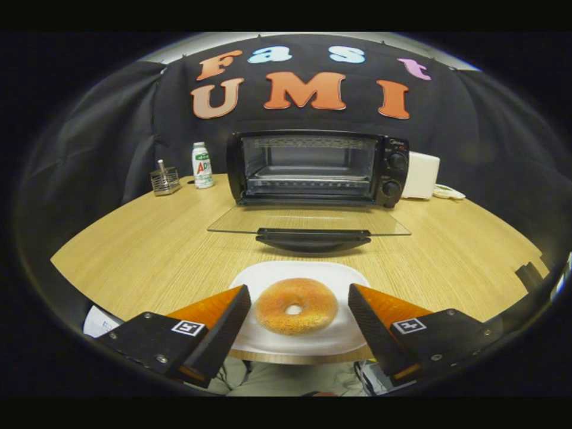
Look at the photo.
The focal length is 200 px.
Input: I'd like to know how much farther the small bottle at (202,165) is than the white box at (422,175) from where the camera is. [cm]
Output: 16.4 cm.
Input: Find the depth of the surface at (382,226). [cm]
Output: 32.8 cm.
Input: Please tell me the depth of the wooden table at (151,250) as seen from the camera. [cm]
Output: 27.8 cm.
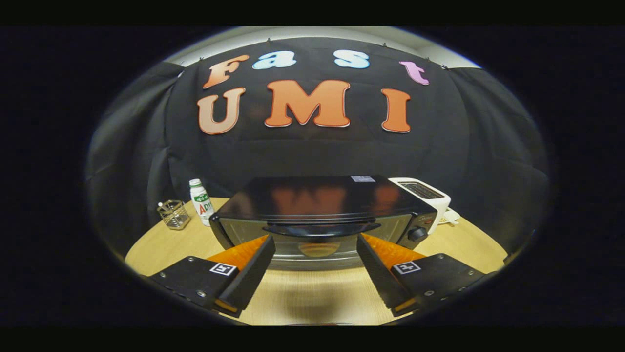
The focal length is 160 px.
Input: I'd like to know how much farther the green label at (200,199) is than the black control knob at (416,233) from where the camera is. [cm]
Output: 17.2 cm.
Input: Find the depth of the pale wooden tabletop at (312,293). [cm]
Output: 23.4 cm.
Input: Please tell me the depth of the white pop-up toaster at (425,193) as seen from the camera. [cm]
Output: 35.6 cm.
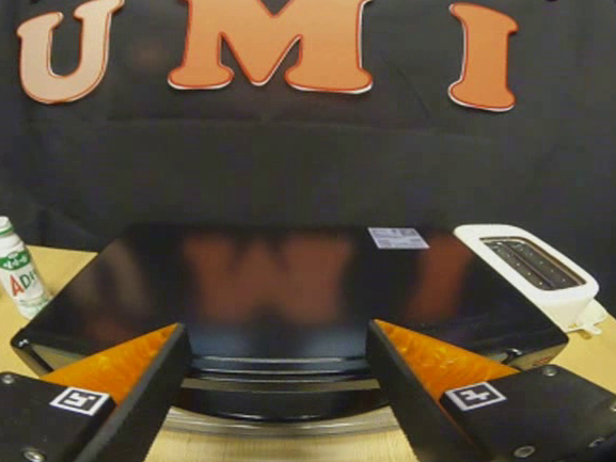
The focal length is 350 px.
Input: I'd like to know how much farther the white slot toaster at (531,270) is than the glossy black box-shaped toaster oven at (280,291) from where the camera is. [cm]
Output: 9.2 cm.
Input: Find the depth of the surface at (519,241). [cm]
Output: 40.2 cm.
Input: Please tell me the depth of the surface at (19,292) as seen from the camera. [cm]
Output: 34.8 cm.
